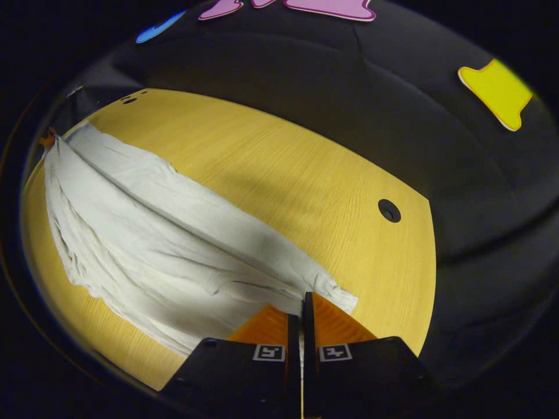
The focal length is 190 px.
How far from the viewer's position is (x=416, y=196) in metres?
0.395

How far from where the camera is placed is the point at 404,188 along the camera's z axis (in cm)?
39.8

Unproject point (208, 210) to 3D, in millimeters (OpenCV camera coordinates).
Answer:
(-80, 2, 201)

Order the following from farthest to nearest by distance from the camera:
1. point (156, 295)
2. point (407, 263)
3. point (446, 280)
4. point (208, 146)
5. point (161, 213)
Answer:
point (446, 280), point (208, 146), point (407, 263), point (161, 213), point (156, 295)

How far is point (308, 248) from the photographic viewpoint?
23.1cm

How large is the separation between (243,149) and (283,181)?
108 mm

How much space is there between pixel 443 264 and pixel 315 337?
23.49 inches

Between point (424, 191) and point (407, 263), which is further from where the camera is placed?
point (424, 191)

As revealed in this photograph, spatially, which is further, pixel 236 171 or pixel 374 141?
pixel 374 141

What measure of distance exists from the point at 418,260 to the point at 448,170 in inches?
10.47

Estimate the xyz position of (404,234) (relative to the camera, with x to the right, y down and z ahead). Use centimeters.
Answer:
(23.7, 5.3, 29.6)

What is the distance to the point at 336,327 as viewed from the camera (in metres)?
0.084

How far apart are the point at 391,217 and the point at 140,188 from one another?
418 millimetres

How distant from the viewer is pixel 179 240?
0.172 metres

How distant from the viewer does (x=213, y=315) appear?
13.9cm

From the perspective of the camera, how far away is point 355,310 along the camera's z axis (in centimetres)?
18.8

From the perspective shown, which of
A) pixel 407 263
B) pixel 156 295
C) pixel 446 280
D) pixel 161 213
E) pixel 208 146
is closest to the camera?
pixel 156 295

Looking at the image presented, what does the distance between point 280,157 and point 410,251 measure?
0.313m

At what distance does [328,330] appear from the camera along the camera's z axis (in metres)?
0.082

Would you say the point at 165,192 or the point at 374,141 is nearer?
the point at 165,192

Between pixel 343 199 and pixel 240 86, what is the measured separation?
0.384 m

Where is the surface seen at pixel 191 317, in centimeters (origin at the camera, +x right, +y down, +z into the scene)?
(-8.5, 11.1, 13.2)

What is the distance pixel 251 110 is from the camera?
41.6 centimetres
